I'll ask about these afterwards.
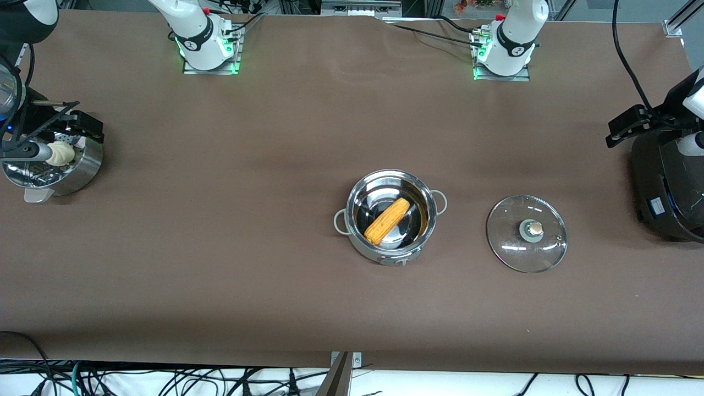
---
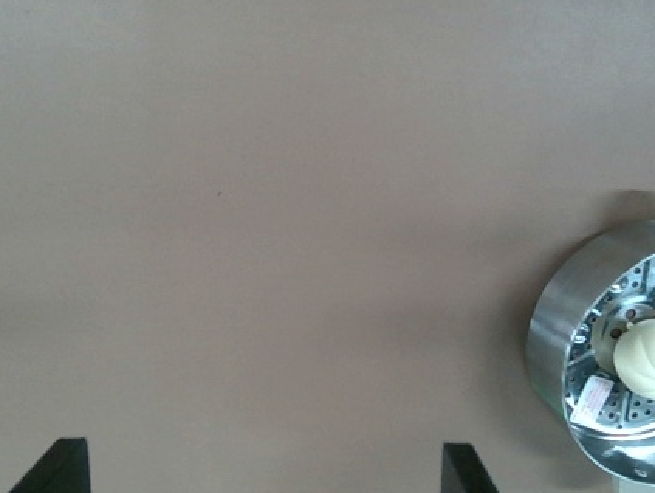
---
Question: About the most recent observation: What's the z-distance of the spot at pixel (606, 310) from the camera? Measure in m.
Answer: 0.594 metres

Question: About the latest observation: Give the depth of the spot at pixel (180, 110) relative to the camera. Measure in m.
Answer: 0.507 metres

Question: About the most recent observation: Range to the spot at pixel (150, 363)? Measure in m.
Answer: 0.565 metres

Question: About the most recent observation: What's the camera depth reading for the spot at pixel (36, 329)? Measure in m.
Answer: 0.546 metres

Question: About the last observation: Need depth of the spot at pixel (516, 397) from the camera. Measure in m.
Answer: 0.612 metres

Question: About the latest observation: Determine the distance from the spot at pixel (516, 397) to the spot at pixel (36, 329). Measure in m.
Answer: 0.471 metres

